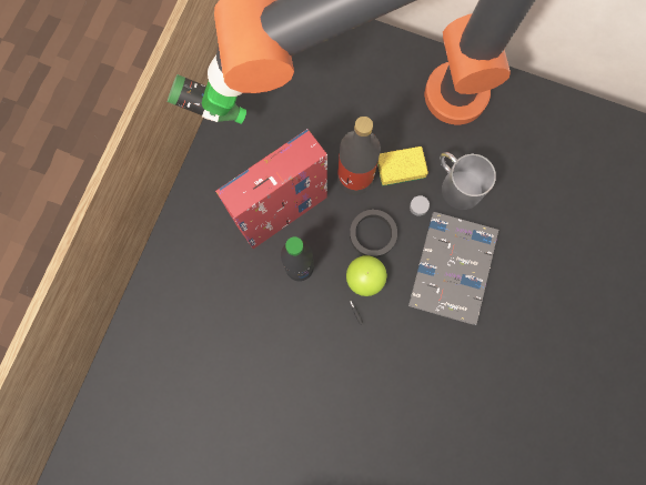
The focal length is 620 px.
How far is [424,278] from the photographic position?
1.276 metres

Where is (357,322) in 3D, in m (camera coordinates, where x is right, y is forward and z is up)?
(0.071, 1.274, -0.163)

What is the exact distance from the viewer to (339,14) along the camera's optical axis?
2.852ft

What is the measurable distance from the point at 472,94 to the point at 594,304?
501mm

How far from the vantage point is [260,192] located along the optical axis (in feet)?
3.420

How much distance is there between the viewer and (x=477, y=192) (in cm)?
132.4

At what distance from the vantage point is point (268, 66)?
90.4 centimetres

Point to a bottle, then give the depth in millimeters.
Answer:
(359, 158), 1124 millimeters

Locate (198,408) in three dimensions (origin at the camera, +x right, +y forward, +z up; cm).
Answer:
(-24.8, 124.1, -33.0)

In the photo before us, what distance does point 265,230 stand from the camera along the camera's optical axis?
4.051ft

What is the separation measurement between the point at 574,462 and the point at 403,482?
1.107 feet

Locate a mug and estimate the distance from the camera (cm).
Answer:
[467,179], 133.0 cm

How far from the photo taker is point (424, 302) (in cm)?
126.6

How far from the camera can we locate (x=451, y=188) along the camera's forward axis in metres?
1.250

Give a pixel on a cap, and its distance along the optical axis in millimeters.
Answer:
[419, 205], 1302 millimeters

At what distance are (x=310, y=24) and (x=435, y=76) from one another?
536 mm
